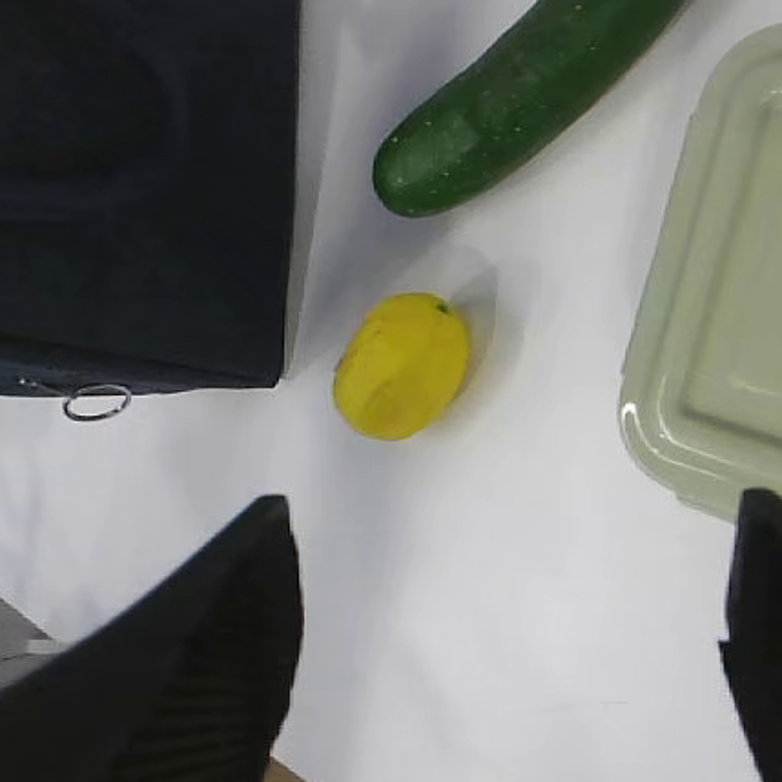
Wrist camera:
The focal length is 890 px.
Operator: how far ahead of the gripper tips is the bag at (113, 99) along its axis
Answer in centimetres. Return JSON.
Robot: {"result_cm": 26.6}
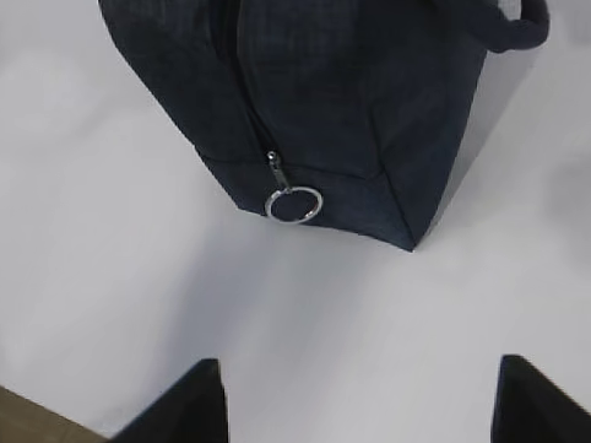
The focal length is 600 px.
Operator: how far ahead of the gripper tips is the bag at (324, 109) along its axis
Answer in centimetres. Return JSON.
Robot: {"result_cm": 14.6}
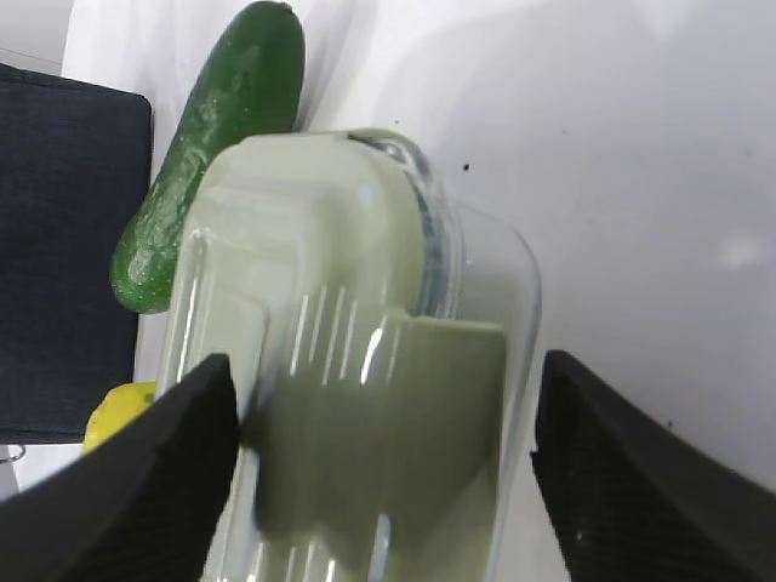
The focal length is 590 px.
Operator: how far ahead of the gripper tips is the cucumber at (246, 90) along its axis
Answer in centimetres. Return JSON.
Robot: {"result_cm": 13.1}
